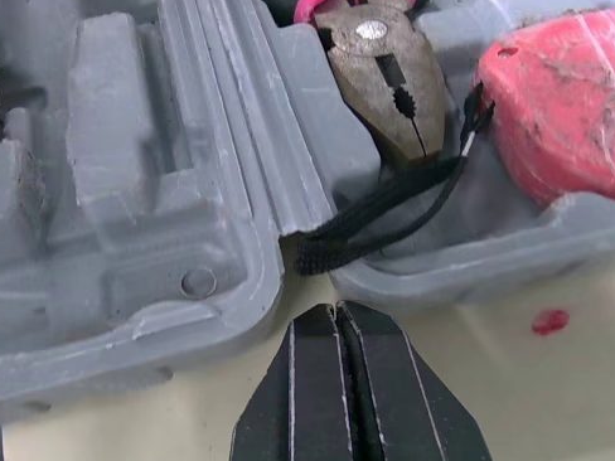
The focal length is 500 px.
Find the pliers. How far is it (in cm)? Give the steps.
Pixel: (383, 63)
Opposite edges: (337, 83), (433, 54)
Size in the image = √((433 − 337)² + (83 − 54)²) = 100 px
True size ≈ 2.6 cm
Depth = focal length × true size ÷ size in the image = 500 × 2.6 ÷ 100 = 13.0 cm
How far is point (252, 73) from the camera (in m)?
0.131
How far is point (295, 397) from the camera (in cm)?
6.6
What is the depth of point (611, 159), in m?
0.105
